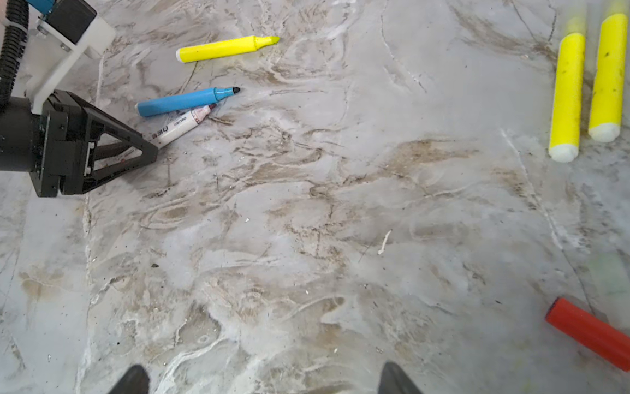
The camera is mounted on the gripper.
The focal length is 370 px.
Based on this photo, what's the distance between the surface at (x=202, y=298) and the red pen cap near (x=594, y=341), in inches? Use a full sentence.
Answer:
Between the surface at (x=202, y=298) and the red pen cap near (x=594, y=341), the distance is 9.5 inches.
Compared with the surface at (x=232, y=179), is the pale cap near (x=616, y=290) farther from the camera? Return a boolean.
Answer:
false
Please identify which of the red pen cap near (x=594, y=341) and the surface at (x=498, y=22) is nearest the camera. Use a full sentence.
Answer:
Checking the red pen cap near (x=594, y=341) against the surface at (x=498, y=22), the one with less depth is the red pen cap near (x=594, y=341).
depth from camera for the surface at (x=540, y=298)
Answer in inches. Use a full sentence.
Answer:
The surface at (x=540, y=298) is at a depth of 9.6 inches.
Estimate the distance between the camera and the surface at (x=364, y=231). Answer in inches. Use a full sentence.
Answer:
Along the camera's viewing axis, the surface at (x=364, y=231) is 11.1 inches out.
